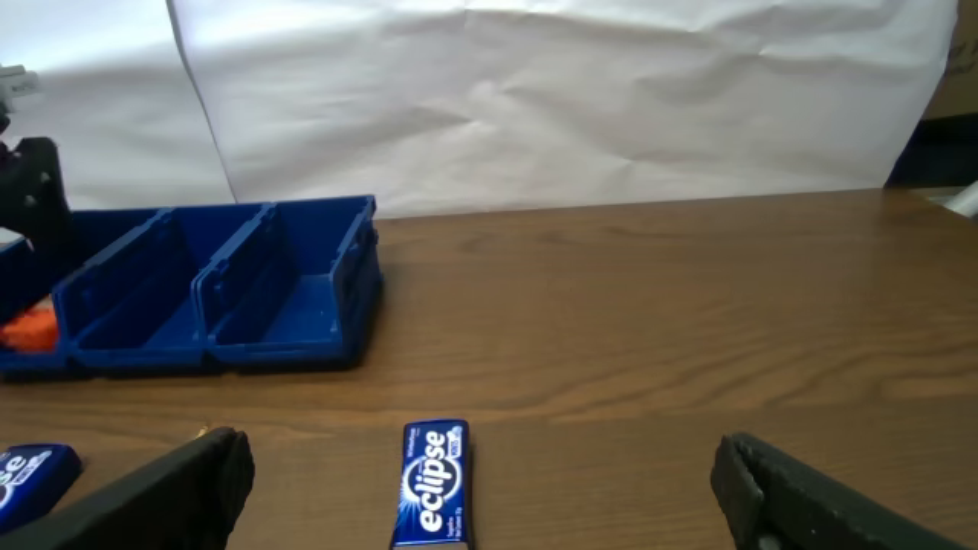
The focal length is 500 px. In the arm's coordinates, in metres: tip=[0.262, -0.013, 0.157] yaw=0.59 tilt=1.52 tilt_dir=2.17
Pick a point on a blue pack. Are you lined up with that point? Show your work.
Blue pack: pixel (431, 485)
Where the gripper would land, going straight down: below the picture
Offset right in the picture: about -0.039 m
Offset up in the picture: about 0.096 m
Picture right, in the arm's axes = (cos(yaw), sin(yaw)) = (cos(0.59), sin(0.59)) = (0.831, 0.556)
Picture up, in the arm's axes = (-sin(yaw), cos(yaw)) = (-0.556, 0.831)
Move = offset right * picture right + offset up * picture up = -0.039 * (0.831, 0.556) + 0.096 * (-0.556, 0.831) = (-0.086, 0.058) m
Target = tip + move = (0.262, -0.013) + (-0.086, 0.058) = (0.176, 0.045) m
Distance to move = sqrt((-0.086)^2 + 0.058^2) = 0.104 m
Lined up (within 0.02 m)? 0.104 >= 0.02, so no
